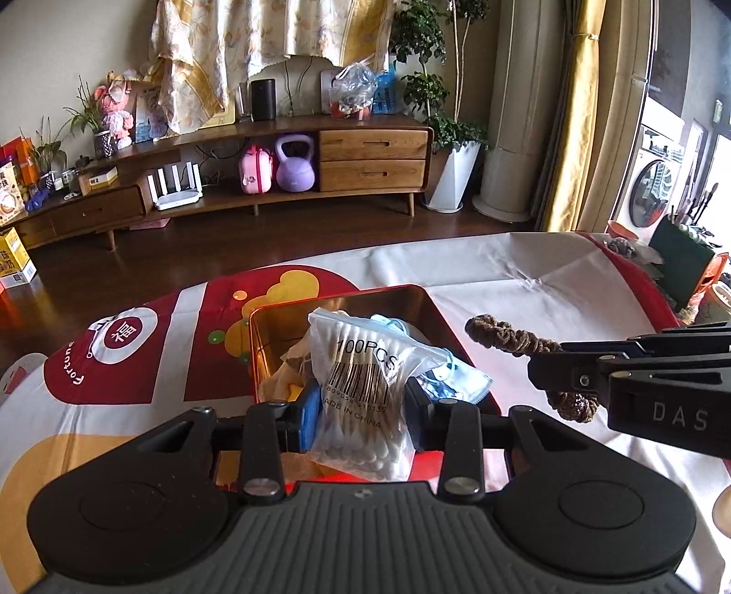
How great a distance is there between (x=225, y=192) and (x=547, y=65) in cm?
169.5

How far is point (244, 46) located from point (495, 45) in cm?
122.8

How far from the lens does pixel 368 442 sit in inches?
5.15

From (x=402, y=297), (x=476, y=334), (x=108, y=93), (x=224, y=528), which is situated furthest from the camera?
(x=108, y=93)

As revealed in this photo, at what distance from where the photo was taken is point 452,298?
0.44 metres

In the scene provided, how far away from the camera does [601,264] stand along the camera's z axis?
1.440 feet

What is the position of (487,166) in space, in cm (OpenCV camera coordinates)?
(68.7, -75.3, 166.9)

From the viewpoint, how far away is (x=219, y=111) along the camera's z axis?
133.2cm

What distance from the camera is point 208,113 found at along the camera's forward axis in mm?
1325

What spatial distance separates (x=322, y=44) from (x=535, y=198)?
1297mm

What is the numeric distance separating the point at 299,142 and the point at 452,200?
836 millimetres

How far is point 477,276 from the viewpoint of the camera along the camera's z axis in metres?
0.48

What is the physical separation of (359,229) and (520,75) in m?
1.13

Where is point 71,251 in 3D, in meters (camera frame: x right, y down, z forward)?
(-1.676, -0.304, 1.425)

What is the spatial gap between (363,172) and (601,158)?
121.1 cm

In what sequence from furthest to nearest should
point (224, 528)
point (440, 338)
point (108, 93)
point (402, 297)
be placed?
point (108, 93), point (402, 297), point (440, 338), point (224, 528)

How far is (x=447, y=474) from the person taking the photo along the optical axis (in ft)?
0.22

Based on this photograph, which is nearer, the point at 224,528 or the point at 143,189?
the point at 224,528

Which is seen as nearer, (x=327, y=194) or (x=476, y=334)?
(x=476, y=334)

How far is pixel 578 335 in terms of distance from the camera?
1.291ft

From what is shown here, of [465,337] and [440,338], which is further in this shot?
[465,337]

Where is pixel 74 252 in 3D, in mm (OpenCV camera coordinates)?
(-1627, -291, 1412)

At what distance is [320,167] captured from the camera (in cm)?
142.9
